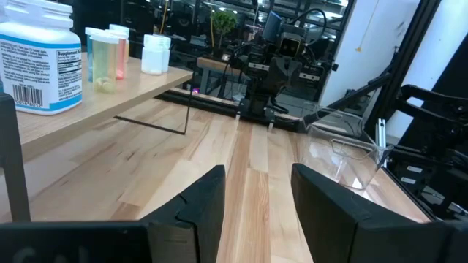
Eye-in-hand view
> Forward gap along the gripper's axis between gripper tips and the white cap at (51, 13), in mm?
The white cap at (51, 13): 90 mm.
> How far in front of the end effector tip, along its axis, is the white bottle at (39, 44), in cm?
That'd be 7.9 cm.
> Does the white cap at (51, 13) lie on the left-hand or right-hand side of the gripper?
That's left.
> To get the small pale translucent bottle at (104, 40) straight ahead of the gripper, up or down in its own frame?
Move up.
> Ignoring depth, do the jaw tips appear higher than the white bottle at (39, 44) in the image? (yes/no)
No.
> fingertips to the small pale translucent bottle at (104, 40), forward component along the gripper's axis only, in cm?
Something like 20.0 cm.
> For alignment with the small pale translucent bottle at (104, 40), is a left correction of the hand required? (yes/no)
Yes.
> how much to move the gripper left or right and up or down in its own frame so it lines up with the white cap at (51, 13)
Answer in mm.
In the gripper's own frame, pointing the fingers straight at the white cap at (51, 13) calls for a shift of 143 mm to the left and 79 mm up.
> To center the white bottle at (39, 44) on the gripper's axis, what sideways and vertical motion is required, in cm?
Move 14.8 cm to the left and 5.9 cm up.
